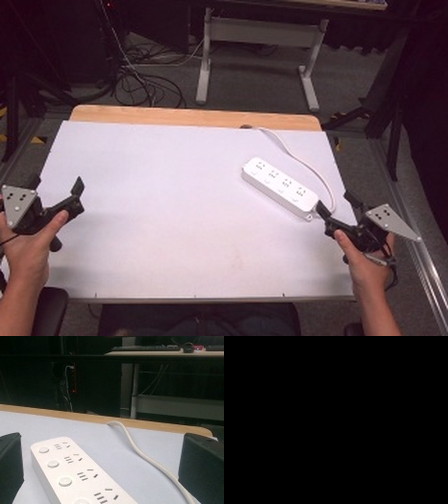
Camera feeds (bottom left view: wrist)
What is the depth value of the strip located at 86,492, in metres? about 0.217 metres
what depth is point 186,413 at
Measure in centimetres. about 184.0 centimetres
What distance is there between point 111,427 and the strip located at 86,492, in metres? about 0.255 metres
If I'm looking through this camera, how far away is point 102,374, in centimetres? about 217.6 centimetres
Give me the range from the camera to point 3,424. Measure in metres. about 0.460 metres
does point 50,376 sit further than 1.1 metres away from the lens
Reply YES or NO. YES
